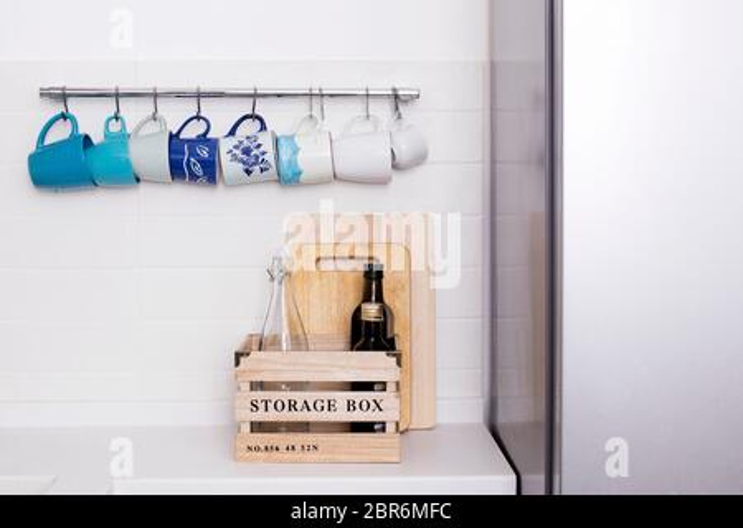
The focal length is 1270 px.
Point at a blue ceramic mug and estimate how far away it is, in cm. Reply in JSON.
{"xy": [61, 157], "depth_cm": 194.9}
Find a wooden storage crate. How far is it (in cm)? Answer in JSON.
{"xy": [316, 405], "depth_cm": 180.2}
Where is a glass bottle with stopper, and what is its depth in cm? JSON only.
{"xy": [283, 335], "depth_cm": 197.3}
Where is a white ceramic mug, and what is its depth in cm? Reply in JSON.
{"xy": [364, 152], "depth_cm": 195.3}
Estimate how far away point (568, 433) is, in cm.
161.6
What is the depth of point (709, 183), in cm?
159.5
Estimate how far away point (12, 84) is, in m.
2.011
